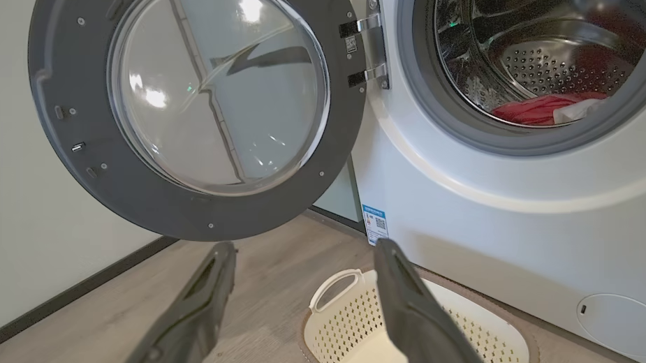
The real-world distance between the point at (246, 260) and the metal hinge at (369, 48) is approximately 0.671 m.
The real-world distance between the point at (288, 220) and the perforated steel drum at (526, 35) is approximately 0.600 m.
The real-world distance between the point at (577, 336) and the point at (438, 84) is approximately 0.486 m.
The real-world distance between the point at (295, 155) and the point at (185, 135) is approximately 0.177 m.
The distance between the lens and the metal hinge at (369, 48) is 0.589 m.
